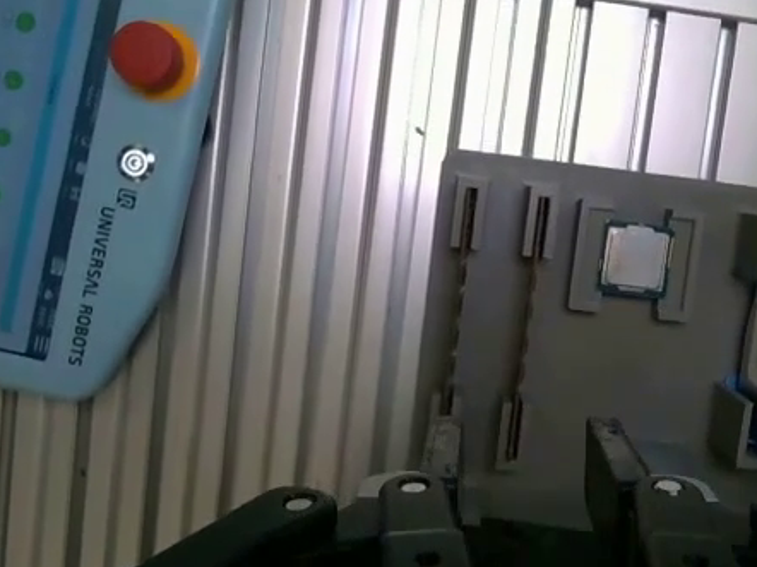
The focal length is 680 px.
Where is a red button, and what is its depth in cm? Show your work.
Position in the image: (144, 53)
Opposite edges: (124, 79), (170, 33)
Size in the image = √((170 - 124)² + (79 - 33)²) = 65 px
Physical size ≈ 2.9 cm
Depth = focal length · physical size / size in the image = 680 · 2.9 / 65 = 30.3 cm
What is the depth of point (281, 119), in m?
0.353
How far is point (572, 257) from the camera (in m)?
0.354
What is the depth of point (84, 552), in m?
0.368
